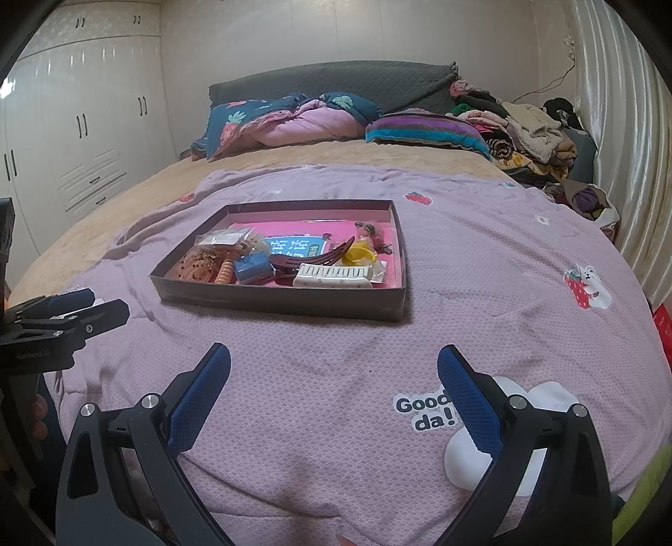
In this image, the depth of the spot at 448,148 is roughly 104.6 centimeters.
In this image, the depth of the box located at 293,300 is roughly 24.5 centimeters.
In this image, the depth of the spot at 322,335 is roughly 23.7 centimeters.
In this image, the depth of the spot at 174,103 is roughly 194.2 centimeters.
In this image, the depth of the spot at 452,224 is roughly 38.9 centimeters.
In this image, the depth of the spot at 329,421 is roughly 16.9 centimeters.
